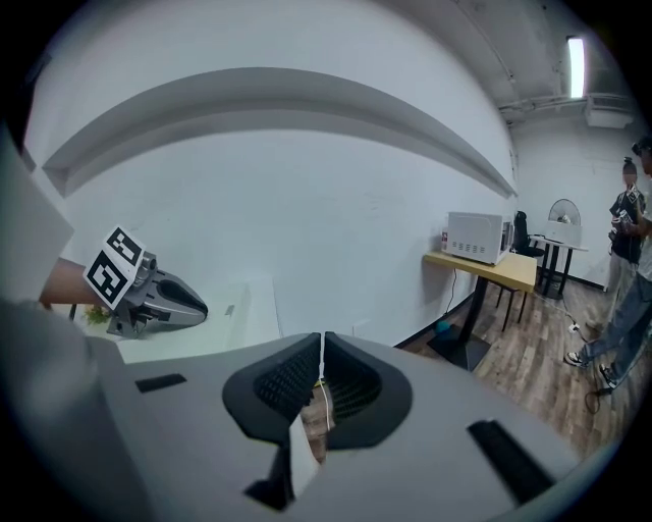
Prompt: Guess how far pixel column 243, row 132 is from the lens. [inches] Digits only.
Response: 17.4

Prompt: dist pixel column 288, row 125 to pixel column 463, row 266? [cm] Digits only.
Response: 103.4

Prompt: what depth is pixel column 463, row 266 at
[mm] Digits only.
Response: 640

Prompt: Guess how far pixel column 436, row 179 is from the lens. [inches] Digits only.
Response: 32.6

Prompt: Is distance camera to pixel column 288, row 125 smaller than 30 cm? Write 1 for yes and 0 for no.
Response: 0

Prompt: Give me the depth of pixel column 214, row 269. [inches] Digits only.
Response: 20.0

